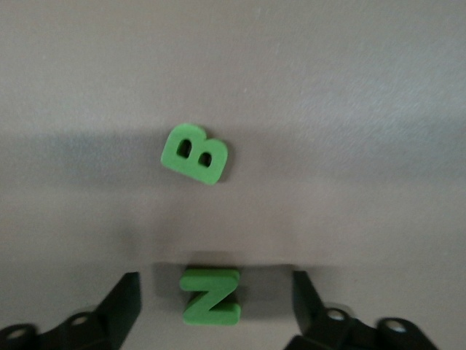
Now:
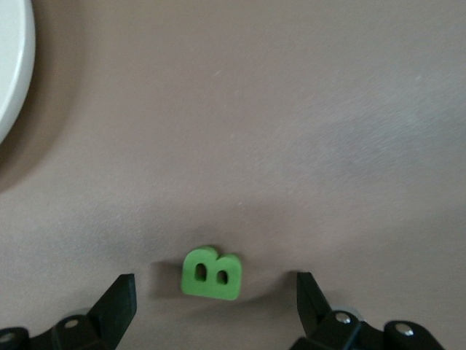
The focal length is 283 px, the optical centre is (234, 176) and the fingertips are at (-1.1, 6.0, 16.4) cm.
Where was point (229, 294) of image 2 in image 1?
[208, 178]
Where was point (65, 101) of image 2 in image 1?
out of view
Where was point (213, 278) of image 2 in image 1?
[196, 158]
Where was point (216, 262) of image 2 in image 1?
[204, 142]
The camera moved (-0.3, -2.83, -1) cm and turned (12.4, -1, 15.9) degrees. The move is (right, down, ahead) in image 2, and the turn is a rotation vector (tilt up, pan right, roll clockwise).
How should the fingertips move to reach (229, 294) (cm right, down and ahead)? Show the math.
In image 1: (208, 178)
Lens distortion: small
With the camera's turn undone = (208, 178) rotated by (-12.4, 1, -15.9) degrees = (222, 246)
Disparity in y = 246 - 294 = -48 px
Pixels from centre = 246 - 176 = 70 px
Depth = (focal length * move down - pixels from centre * move ahead) / disparity = (283 * (-2.83) - 70 * (-1)) / (-48) = (-800.89 - (-70)) / (-48) = -730.89 / (-48) = 15.2 cm
Right of the camera = (x - centre x) * depth / focal length = (229 - 234) * 15.2 / 283 = -0.3 cm
Down from the camera = (y - centre y) * depth / focal length = (294 - 176) * 15.2 / 283 = 6.3 cm
From the fingertips = (right, down, depth) - fingertips = (-0.3, 6.3, 15.2) - (-1.1, 6.0, 16.4) = (0.8, 0.3, -1.2) cm
Between the fingers? yes
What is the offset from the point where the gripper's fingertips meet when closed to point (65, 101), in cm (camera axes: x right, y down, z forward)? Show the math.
In image 1: out of view, so can't triangulate
Depth by eye: about 17.4 cm
Right of the camera: about -10.6 cm
Down from the camera: about -4.6 cm
From the fingertips = (right, down, depth) - fingertips = (-10.6, -4.6, 17.4) - (-1.1, 6.0, 16.4) = (-9.5, -10.6, 1.0) cm
Between the fingers? no
